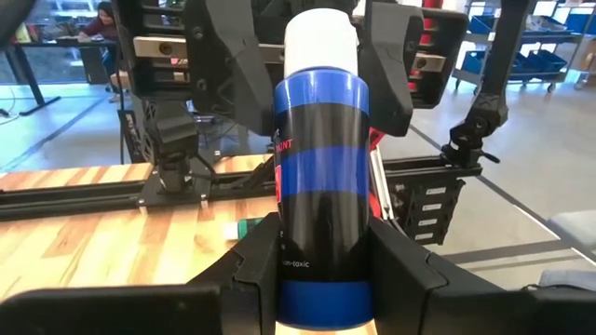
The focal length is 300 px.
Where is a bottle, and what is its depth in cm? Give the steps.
Location: (321, 92)
Endpoints: (274, 170), (366, 169)
Apparent span = sqrt((366 - 274)^2 + (170 - 169)^2) = 92 px
Physical span: about 2.9 cm
Distance = focal length * physical span / apparent span = 300 * 2.9 / 92 = 9.5 cm
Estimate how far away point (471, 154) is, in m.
0.644
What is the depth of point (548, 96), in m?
4.610
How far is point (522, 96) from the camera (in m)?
4.616
